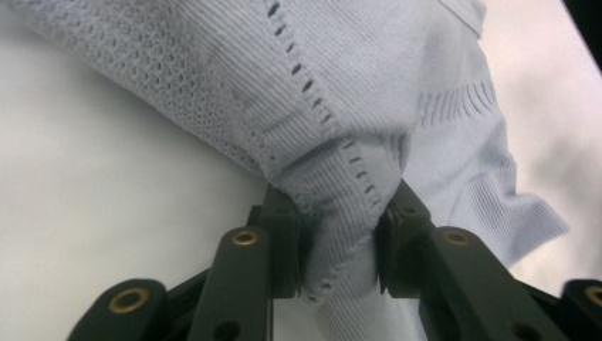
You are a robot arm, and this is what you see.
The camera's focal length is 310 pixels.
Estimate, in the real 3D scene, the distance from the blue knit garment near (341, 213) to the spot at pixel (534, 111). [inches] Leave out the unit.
11.1

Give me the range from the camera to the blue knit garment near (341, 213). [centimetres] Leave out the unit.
7.8

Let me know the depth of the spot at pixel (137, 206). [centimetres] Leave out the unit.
10.6

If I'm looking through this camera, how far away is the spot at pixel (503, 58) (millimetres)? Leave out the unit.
266

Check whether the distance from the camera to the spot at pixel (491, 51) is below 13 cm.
no

